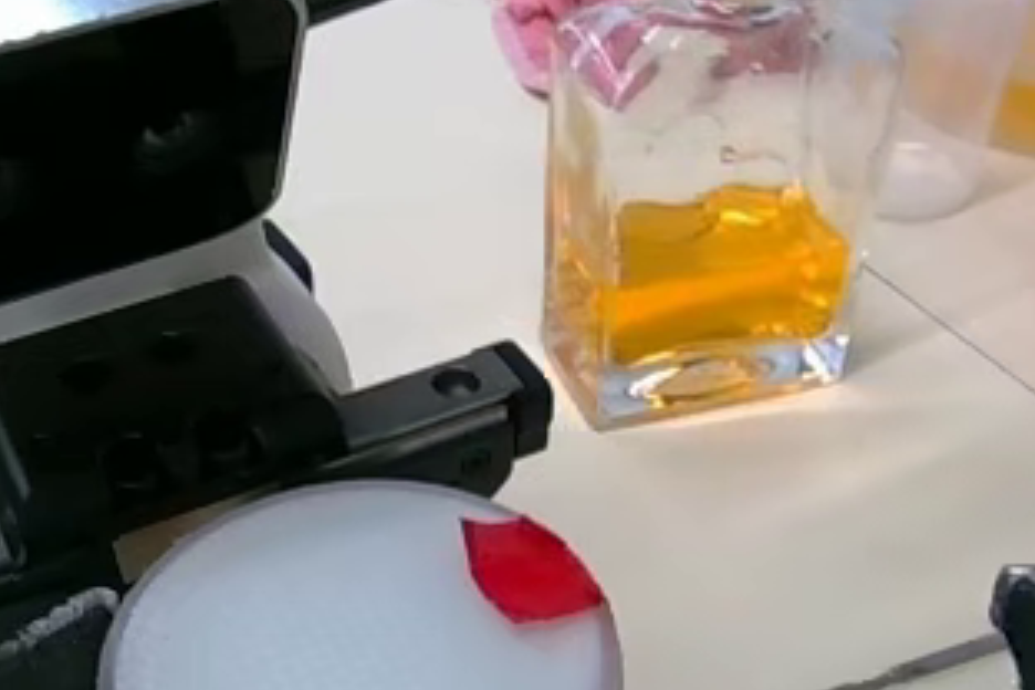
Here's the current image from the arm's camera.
Input: More than 5 cm wide: is that true of the little golden liquid at (685,303)?
Output: Yes.
